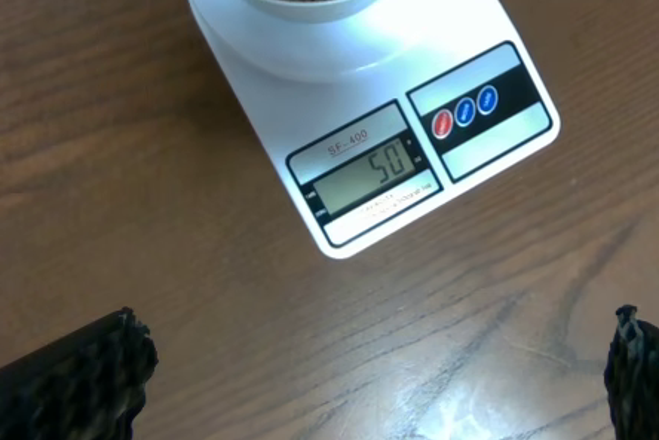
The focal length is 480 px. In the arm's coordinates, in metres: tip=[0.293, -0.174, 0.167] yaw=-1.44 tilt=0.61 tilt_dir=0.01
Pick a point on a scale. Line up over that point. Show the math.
Scale: pixel (385, 81)
Where the gripper would land: (355, 284)
Offset right in the picture ≈ 0.013 m
Offset up in the picture ≈ 0.107 m
Picture right, in the arm's axes = (cos(yaw), sin(yaw)) = (cos(-1.44), sin(-1.44)) = (0.130, -0.991)
Picture up, in the arm's axes = (-sin(yaw), cos(yaw)) = (0.991, 0.130)
Move = offset right × picture right + offset up × picture up = 0.013 × (0.130, -0.991) + 0.107 × (0.991, 0.130) = (0.108, 0.001) m
Target = tip + move = (0.293, -0.174) + (0.108, 0.001) = (0.401, -0.173) m
Distance to move = √(0.108² + 0.001²) = 0.108 m
Lined up already (within 0.02 m)? 0.108 ≥ 0.02, so no
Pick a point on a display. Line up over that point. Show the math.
Display: pixel (371, 174)
Where the gripper would land: (355, 284)
Offset right in the picture ≈ 0.008 m
Offset up in the picture ≈ 0.058 m
Picture right, in the arm's axes = (cos(yaw), sin(yaw)) = (cos(-1.44), sin(-1.44)) = (0.130, -0.991)
Picture up, in the arm's axes = (-sin(yaw), cos(yaw)) = (0.991, 0.130)
Move = offset right × picture right + offset up × picture up = 0.008 × (0.130, -0.991) + 0.058 × (0.991, 0.130) = (0.059, 0.000) m
Target = tip + move = (0.293, -0.174) + (0.059, 0.000) = (0.352, -0.174) m
Distance to move = √(0.059² + 0.000²) = 0.059 m
Lined up already (within 0.02 m)? 0.059 ≥ 0.02, so no
